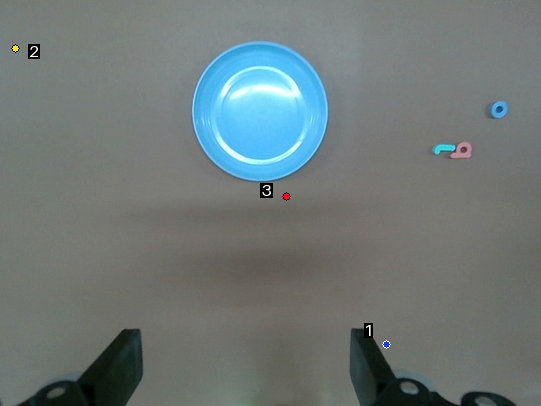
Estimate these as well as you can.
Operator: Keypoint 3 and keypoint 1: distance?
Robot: 12.9 inches
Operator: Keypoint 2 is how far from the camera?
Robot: 19.9 inches
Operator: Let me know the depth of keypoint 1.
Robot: 25.0 inches
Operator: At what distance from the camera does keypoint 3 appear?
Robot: 22.4 inches
